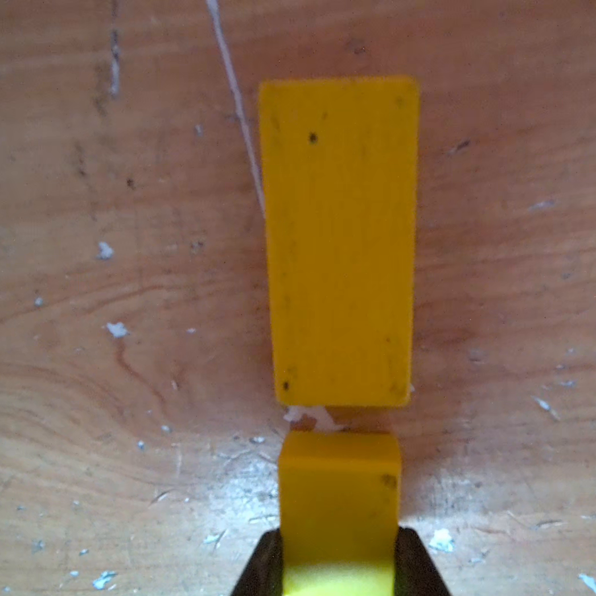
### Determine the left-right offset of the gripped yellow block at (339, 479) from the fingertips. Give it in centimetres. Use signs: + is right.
-0.1

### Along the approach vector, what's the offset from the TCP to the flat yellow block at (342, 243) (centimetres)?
1.3

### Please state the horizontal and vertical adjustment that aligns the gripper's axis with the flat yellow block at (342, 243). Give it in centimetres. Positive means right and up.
-0.1, 6.9

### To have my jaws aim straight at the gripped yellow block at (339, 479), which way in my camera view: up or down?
up

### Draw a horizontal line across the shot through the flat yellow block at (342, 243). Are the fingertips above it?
no

